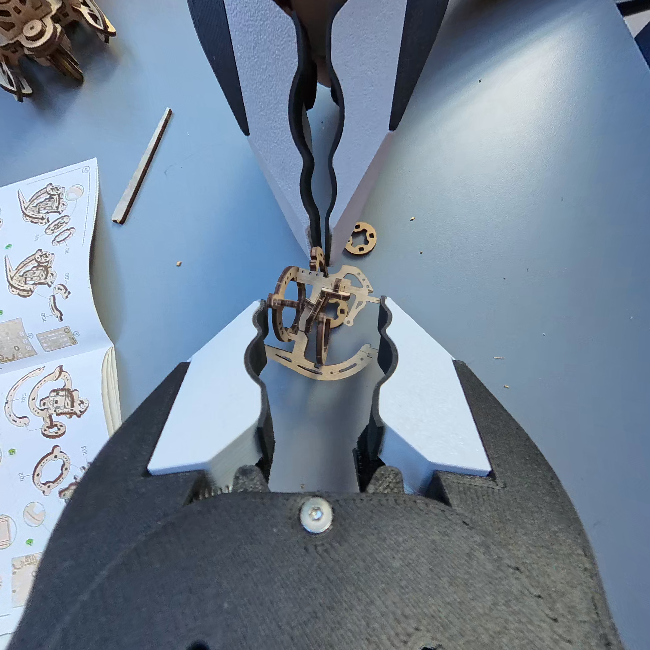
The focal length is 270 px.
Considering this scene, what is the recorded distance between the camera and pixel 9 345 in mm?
182

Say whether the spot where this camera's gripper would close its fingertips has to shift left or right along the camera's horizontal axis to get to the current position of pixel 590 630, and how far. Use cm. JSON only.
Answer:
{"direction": "right", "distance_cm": 4.0}

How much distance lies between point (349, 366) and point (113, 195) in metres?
0.216

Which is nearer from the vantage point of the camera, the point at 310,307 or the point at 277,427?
the point at 310,307

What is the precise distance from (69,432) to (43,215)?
0.159 meters

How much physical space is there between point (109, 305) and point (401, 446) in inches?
8.38

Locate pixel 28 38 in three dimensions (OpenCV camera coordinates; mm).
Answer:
(-210, -203, 193)

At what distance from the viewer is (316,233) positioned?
0.436 feet

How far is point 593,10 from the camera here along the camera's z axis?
18.4 cm

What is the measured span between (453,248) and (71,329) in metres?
0.251

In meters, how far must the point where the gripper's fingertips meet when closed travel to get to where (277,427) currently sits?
0.082

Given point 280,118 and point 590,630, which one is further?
point 280,118

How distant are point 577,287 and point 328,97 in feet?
0.674

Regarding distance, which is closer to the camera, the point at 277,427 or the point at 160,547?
the point at 160,547

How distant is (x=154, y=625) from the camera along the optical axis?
0.127 feet

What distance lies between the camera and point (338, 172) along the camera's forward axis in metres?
0.117

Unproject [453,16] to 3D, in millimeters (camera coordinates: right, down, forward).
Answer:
(92, -221, 195)

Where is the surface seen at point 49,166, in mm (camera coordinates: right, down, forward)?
(-216, -124, 214)

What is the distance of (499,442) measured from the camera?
0.066 metres

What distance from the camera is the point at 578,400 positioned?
148 millimetres

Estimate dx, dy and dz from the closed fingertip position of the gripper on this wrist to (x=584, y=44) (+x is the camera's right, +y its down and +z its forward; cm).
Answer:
(17.3, -17.1, 2.8)

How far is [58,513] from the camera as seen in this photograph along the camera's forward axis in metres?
0.166

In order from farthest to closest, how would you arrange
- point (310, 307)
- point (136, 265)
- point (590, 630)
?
1. point (136, 265)
2. point (310, 307)
3. point (590, 630)

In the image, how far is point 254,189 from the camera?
19.1 cm

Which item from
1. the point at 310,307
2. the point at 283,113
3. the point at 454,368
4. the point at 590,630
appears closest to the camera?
the point at 590,630

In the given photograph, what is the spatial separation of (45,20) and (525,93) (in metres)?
0.338

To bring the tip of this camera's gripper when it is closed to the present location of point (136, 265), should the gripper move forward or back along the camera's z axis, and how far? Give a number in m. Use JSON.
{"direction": "forward", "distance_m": 0.039}
